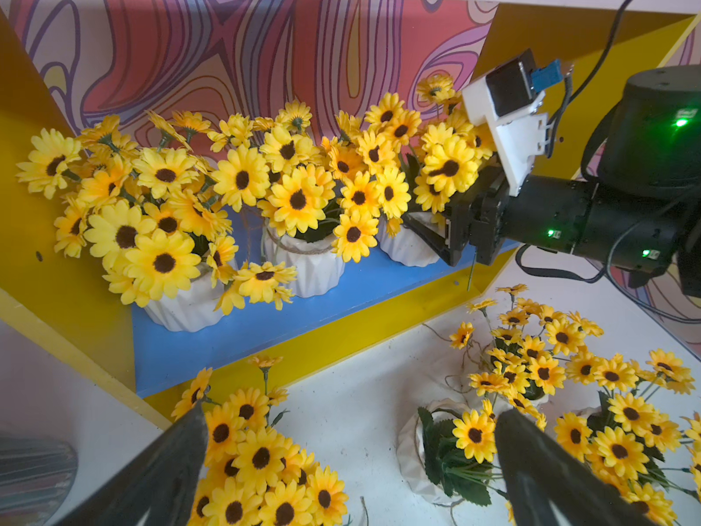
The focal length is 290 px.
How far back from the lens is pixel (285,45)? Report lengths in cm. 47 cm.
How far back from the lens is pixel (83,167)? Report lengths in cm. 19 cm.
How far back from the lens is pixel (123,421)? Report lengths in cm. 36 cm.
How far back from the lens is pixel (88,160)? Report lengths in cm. 20 cm.
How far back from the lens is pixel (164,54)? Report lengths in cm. 41 cm.
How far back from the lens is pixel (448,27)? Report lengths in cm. 58 cm.
